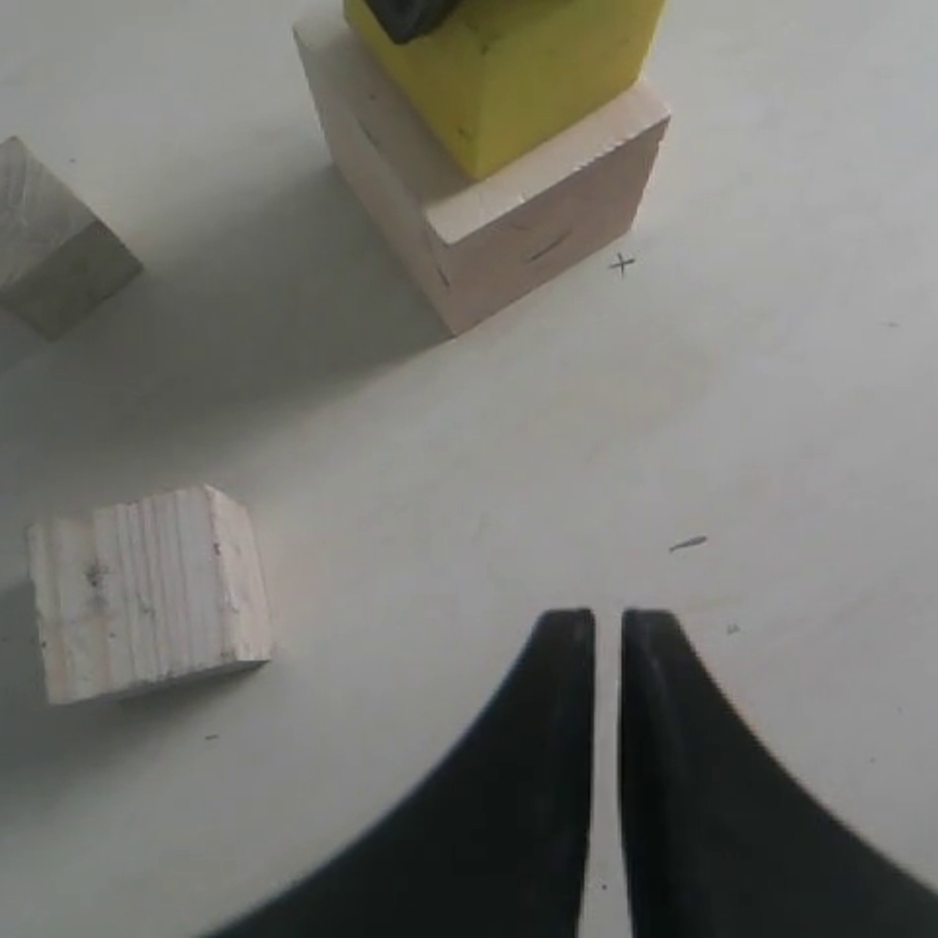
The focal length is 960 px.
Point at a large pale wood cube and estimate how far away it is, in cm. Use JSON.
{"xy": [149, 587], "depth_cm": 26.2}
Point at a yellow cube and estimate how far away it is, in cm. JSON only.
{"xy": [509, 73], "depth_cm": 21.9}
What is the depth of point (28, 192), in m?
0.293
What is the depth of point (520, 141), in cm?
25.5
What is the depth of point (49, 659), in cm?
25.5
